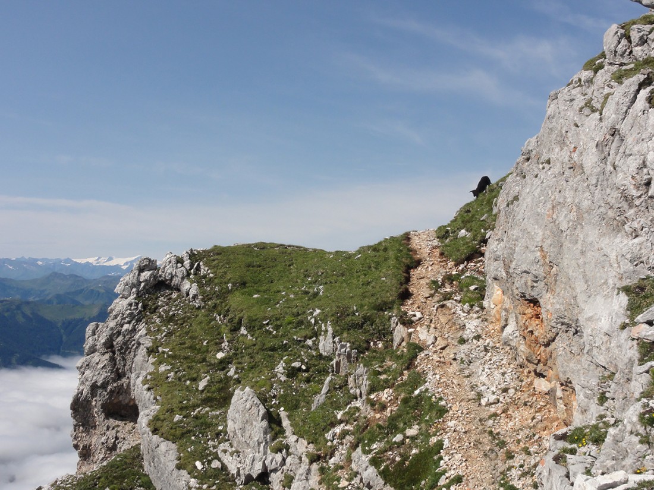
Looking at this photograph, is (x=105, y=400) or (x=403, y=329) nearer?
(x=403, y=329)

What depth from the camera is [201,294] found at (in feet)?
167

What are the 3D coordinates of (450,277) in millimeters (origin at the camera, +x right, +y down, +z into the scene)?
(10605, 2797, 35125)

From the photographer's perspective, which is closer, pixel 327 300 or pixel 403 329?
pixel 403 329

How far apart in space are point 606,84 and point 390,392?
22.4 m

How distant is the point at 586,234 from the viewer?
1980cm

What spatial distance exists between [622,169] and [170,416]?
3796 cm

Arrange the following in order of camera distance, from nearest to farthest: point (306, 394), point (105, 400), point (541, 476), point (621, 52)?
point (541, 476)
point (621, 52)
point (306, 394)
point (105, 400)

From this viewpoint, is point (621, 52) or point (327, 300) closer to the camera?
point (621, 52)

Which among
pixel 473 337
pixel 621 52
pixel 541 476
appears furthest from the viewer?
pixel 473 337

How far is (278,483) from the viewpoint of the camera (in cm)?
2839

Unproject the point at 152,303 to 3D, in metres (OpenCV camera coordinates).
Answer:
(-22.11, 7.38, 52.03)

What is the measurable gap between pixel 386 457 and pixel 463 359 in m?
7.88

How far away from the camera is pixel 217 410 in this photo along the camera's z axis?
3669 centimetres

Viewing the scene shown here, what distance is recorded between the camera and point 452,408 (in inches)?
944

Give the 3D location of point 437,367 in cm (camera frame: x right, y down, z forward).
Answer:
(742, 828, 2761)

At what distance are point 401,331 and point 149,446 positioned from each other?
974 inches

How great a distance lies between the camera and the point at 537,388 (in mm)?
22359

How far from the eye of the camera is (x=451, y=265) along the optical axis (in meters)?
37.2

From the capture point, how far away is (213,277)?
5278cm

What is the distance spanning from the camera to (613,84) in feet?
71.8

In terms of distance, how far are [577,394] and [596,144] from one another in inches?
476

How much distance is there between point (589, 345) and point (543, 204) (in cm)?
917
